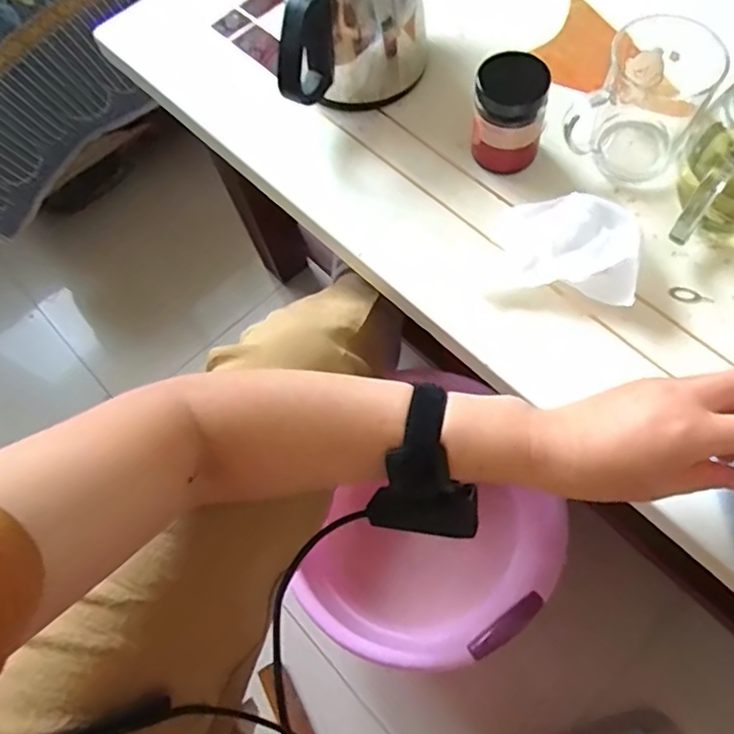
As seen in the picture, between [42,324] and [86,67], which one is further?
[42,324]

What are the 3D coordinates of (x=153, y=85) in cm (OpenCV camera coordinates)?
(-22.7, -30.4, 66.0)

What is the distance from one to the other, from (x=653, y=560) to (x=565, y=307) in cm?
53.5

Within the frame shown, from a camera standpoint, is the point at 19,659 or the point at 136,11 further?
the point at 136,11

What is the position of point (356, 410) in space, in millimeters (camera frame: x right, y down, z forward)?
(-4, 25, 350)

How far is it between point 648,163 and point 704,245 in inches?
3.61

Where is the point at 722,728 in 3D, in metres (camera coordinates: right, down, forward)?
(0.486, 0.492, 0.773)

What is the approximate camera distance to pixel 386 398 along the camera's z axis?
0.356 m

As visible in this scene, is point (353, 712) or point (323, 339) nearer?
point (323, 339)

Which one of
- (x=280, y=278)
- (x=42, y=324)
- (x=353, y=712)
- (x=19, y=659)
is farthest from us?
(x=42, y=324)

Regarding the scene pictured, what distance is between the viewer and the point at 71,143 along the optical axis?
997 millimetres

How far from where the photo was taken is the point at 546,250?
468 mm

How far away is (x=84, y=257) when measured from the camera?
1186 mm

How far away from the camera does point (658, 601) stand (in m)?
0.795

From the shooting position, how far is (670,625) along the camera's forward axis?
79.2 cm

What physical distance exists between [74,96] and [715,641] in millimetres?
1238

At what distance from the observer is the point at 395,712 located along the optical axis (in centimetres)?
91.7

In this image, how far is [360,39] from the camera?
0.537 m

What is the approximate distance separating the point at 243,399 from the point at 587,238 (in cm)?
29.5

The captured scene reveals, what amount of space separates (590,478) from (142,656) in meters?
0.326

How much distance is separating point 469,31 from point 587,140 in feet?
0.652

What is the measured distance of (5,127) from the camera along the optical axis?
903mm

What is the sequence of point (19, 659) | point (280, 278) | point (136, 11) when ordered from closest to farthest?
point (19, 659)
point (136, 11)
point (280, 278)
